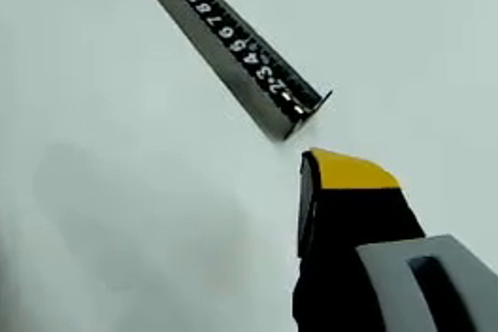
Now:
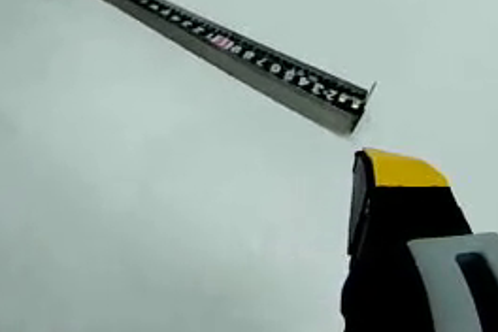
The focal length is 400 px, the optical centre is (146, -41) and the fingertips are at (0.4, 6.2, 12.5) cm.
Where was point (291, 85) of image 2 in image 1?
[234, 58]
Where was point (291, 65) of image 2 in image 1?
[246, 34]
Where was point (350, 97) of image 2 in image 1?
[297, 99]
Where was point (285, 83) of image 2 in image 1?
[229, 53]
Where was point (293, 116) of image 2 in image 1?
[225, 93]
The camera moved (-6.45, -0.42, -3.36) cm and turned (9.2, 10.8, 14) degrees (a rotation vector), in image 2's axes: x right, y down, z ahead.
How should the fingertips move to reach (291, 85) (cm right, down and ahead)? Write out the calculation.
Same point in image 1: (234, 58)
Lens distortion: too large to triangulate
Estimated depth: about 22.1 cm
Right of the camera: about 8.7 cm
Down from the camera: about 7.6 cm
Offset = (right, down, depth) - fingertips = (8.7, 7.6, 22.1) - (0.4, 6.2, 12.5) = (8.3, 1.4, 9.6) cm
Between the fingers? no
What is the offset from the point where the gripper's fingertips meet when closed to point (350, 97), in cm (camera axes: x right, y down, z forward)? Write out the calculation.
Same point in image 1: (297, 99)
Lens distortion: too large to triangulate
Estimated depth: about 20.6 cm
Right of the camera: about 12.2 cm
Down from the camera: about 8.2 cm
Offset = (right, down, depth) - fingertips = (12.2, 8.2, 20.6) - (0.4, 6.2, 12.5) = (11.8, 2.0, 8.1) cm
Between the fingers? no
